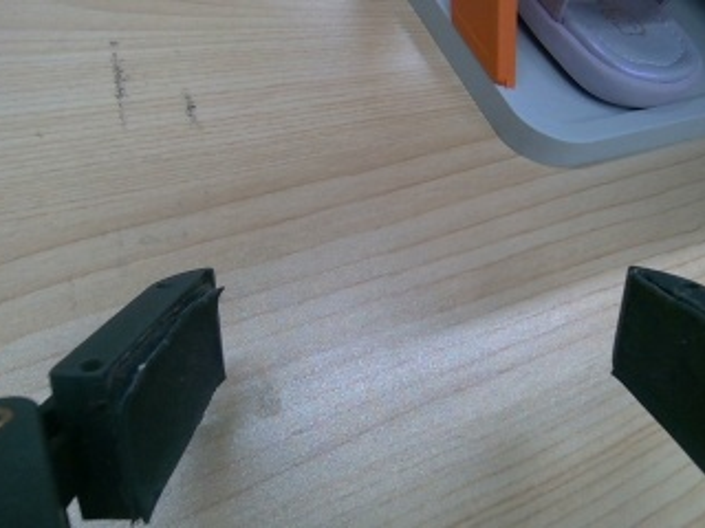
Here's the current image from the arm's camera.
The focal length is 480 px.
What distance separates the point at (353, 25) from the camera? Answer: 18.9 centimeters
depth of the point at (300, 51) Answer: 17.7 centimeters
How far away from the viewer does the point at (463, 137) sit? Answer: 16.5 centimeters
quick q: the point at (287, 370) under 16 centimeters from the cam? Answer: yes
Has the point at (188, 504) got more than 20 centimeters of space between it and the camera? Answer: no
